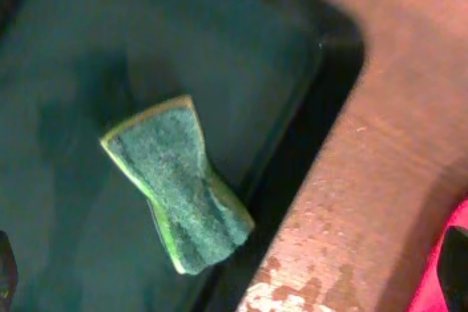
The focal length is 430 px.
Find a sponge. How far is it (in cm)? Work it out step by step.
Location: (153, 145)
Opposite edges: (142, 113), (217, 261)
Size in pixels = sqrt((217 - 142)**2 + (261 - 113)**2) = 166 px
Actual size ~ 9.4 cm
Depth = focal length * actual size / size in pixels = 430 * 9.4 / 166 = 24.3 cm
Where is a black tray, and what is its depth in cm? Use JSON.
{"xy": [138, 12], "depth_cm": 24.9}
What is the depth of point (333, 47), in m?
0.277
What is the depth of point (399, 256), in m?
0.316
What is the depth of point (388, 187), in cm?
30.9
